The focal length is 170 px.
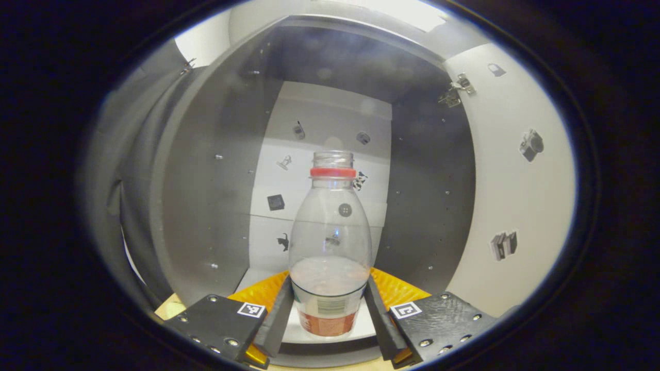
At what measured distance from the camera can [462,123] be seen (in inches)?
7.88

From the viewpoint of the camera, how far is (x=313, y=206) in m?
0.101

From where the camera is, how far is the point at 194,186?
0.128m

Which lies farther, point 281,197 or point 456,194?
point 281,197

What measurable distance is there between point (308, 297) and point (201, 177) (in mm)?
170

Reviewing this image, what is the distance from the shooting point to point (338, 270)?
0.094 meters

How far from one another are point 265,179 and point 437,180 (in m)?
0.395

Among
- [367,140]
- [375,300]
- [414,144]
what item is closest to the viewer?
[375,300]

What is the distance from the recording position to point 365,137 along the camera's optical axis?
46.4 cm

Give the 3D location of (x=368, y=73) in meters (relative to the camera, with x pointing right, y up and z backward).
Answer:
(0.099, 0.327, -0.315)

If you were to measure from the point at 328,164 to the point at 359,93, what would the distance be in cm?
49.5

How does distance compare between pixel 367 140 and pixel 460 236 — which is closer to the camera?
pixel 460 236

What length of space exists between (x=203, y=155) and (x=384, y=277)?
0.727ft

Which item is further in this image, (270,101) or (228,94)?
(270,101)

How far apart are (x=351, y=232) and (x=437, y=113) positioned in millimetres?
353

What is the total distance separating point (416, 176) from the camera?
13.61 inches

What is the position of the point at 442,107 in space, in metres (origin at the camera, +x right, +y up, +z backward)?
(0.240, 0.193, -0.248)

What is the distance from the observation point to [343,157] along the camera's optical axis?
0.101 meters

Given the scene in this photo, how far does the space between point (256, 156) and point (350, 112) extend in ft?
1.040

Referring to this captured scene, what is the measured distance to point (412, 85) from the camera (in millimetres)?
315

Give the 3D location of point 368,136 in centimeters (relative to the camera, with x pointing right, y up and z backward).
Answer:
(12.0, 17.6, -46.7)

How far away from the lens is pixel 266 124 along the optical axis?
15.41 inches

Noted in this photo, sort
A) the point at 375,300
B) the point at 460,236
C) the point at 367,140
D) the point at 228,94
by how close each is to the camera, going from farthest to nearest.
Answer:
the point at 367,140
the point at 460,236
the point at 228,94
the point at 375,300
